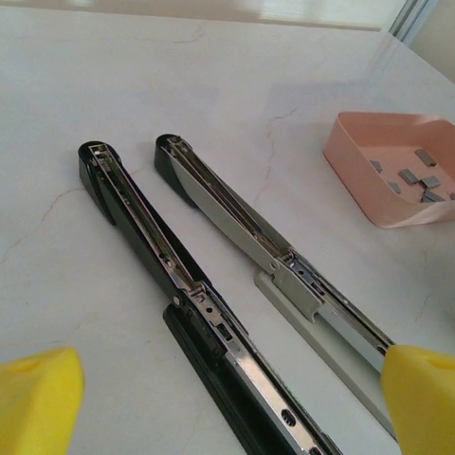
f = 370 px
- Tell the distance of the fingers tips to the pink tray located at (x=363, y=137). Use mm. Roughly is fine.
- About 388 millimeters.
